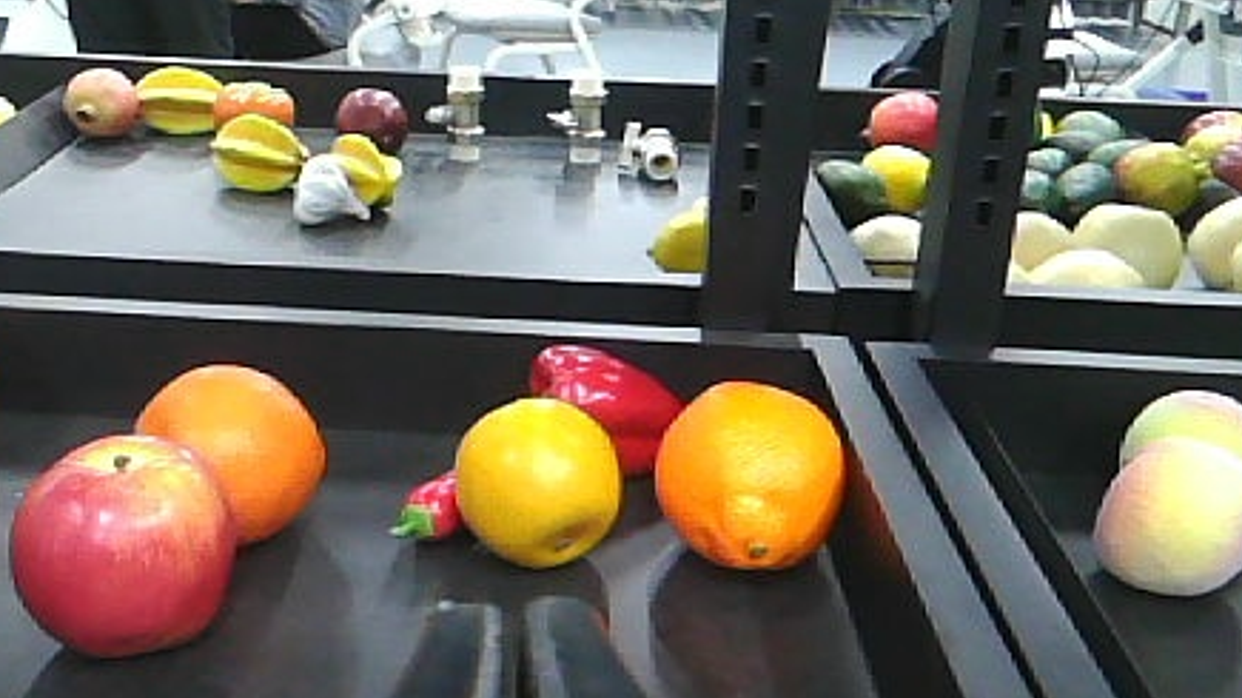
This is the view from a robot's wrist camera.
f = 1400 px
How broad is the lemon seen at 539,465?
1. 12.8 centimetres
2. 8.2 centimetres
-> 2
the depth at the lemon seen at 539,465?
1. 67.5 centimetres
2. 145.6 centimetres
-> 1
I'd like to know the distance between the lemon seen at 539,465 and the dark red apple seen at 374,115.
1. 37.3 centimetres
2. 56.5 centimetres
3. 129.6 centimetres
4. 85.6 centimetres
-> 4
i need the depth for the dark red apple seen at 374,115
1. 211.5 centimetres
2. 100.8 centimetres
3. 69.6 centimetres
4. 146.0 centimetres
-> 4
